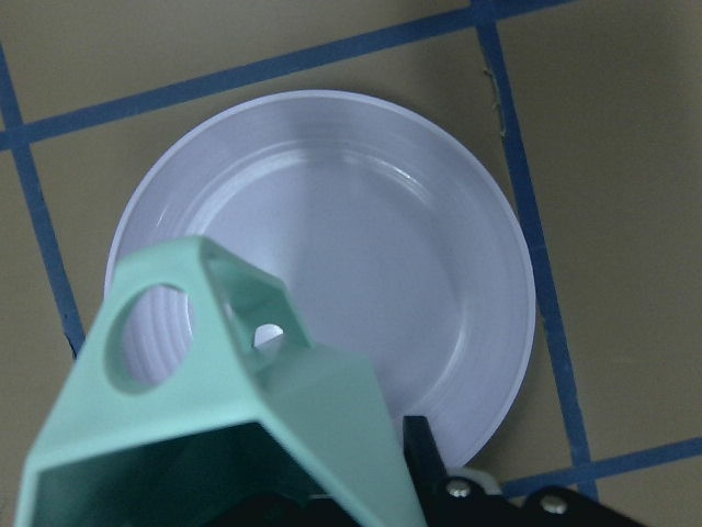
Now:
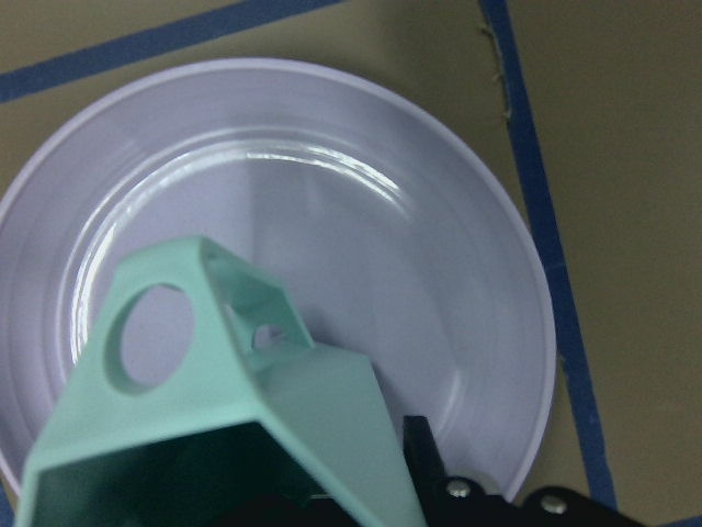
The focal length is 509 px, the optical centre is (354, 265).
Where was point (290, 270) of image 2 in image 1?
[337, 246]
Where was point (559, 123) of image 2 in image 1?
[542, 140]
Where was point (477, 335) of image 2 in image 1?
[477, 297]
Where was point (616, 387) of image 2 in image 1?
[585, 342]
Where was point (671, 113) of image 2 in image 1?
[626, 134]
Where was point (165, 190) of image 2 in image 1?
[248, 184]
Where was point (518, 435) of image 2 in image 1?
[506, 371]
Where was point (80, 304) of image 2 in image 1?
hidden
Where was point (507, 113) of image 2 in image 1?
[502, 132]
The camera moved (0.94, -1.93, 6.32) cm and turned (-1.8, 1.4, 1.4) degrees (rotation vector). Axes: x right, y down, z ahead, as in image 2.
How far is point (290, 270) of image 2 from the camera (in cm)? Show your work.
In image 1: (337, 246)
Lens distortion: small
With the camera's turn undone = (337, 246) rotated by (1.8, -1.4, -1.4) degrees = (324, 231)
Parallax in y = 231 - 270 = -39 px
Pixels from centre = 231 - 265 = -34 px
Depth = (focal length * move down - pixels from centre * move ahead) / parallax = (509 * (-1.93) - (-34) * 6.32) / (-39) = (-982.37 - (-214.88)) / (-39) = -767.49 / (-39) = 19.7 cm
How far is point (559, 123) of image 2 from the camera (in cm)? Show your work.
In image 1: (542, 140)
Lens distortion: small
With the camera's turn undone = (542, 140) rotated by (1.8, -1.4, -1.4) degrees = (526, 120)
Parallax in x = 526 - 559 = -33 px
Pixels from centre = 526 - 354 = 172 px
Depth = (focal length * move right - pixels from centre * move ahead) / parallax = (509 * 0.94 - 172 * 6.32) / (-33) = (478.46 - 1087.04) / (-33) = -608.58 / (-33) = 18.4 cm
